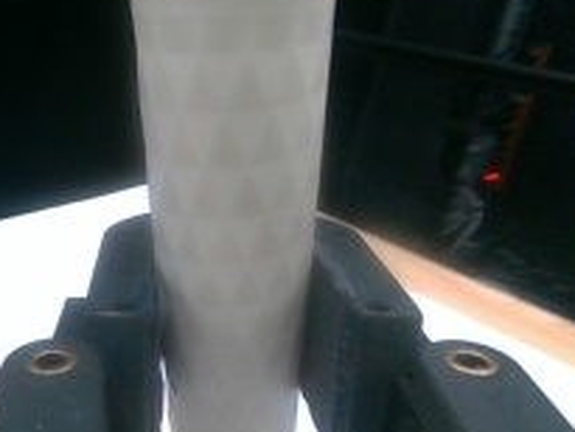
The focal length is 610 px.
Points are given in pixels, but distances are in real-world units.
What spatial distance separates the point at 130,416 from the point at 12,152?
112.5cm

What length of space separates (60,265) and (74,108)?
2.761 feet

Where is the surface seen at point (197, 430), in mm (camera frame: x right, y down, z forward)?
(-14, 34, 95)

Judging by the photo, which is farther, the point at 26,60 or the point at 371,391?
the point at 26,60

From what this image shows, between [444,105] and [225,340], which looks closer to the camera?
[225,340]

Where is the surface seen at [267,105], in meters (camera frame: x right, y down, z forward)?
(-0.003, -0.013, 0.073)

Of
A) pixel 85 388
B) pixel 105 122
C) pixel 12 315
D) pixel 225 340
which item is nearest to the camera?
pixel 85 388

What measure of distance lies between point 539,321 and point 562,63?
155.5 cm

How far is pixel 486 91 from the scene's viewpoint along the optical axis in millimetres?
1906

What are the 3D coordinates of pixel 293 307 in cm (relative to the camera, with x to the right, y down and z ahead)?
(0.0, 1.3, 9.0)

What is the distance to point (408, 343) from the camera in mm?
80

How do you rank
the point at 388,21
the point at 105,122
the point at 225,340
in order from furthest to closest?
the point at 388,21
the point at 105,122
the point at 225,340

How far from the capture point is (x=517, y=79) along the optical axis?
3.651 ft

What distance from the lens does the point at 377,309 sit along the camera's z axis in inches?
3.18

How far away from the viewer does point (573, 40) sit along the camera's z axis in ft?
5.937

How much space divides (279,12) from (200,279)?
0.116ft

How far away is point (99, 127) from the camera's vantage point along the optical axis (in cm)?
122.6

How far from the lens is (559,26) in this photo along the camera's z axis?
1834 millimetres

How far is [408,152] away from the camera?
1555 mm

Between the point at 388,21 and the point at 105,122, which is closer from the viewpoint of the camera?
the point at 105,122

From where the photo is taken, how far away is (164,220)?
3.23 inches

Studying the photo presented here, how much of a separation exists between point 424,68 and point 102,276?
1.213 m

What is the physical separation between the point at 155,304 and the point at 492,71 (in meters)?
1.149
